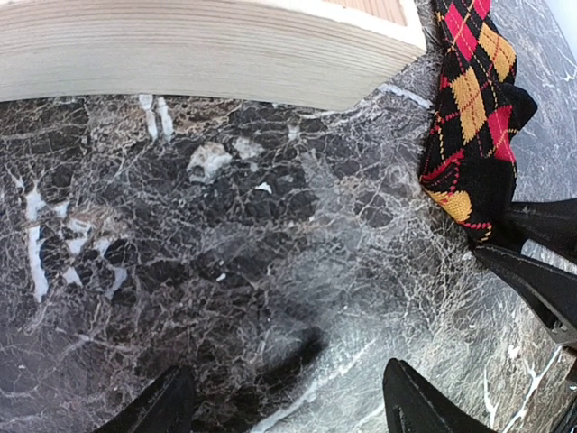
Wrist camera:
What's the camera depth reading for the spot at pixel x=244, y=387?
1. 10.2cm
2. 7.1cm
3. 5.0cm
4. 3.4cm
1.
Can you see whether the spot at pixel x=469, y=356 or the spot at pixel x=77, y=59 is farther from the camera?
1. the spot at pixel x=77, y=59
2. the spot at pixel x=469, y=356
2.
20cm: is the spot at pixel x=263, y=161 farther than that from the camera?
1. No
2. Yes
1.
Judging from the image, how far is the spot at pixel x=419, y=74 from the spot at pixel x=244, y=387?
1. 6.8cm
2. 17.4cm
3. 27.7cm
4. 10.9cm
2.
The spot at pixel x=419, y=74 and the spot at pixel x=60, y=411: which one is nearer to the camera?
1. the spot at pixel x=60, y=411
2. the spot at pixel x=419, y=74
1.
